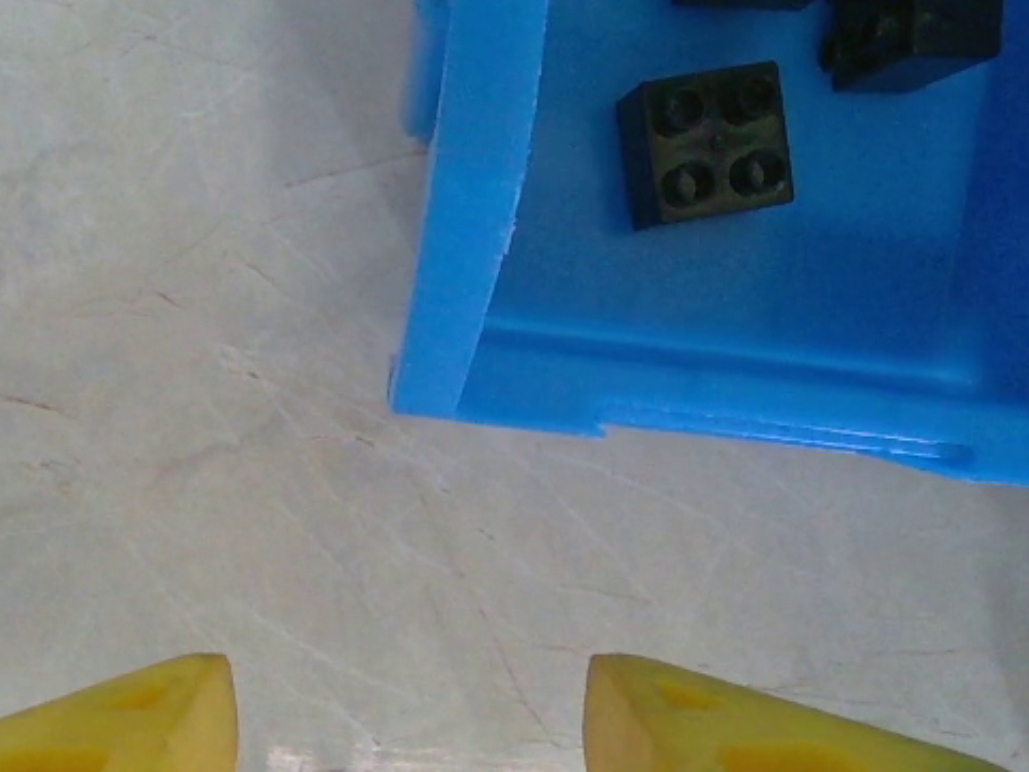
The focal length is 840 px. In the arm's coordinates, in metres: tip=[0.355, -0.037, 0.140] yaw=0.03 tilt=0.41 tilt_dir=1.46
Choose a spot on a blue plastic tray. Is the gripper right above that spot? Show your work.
Blue plastic tray: pixel (908, 315)
Going straight down, the gripper lands at: (377, 502)
Error right in the image ~ 0.131 m
Error up in the image ~ 0.047 m
Image right, in the arm's axes = (cos(yaw), sin(yaw)) = (cos(0.03), sin(0.03)) = (1.000, 0.030)
Image up, in the arm's axes = (-sin(yaw), cos(yaw)) = (-0.030, 1.000)
Move = error right * image right + error up * image up = 0.131 * (1.000, 0.030) + 0.047 * (-0.030, 1.000) = (0.130, 0.051) m
New position = tip + move = (0.355, -0.037) + (0.130, 0.051) = (0.485, 0.014) m
Distance to move = sqrt(0.130**2 + 0.051**2) = 0.140 m
Lined up (within 0.02 m)? 0.140 >= 0.02, so no
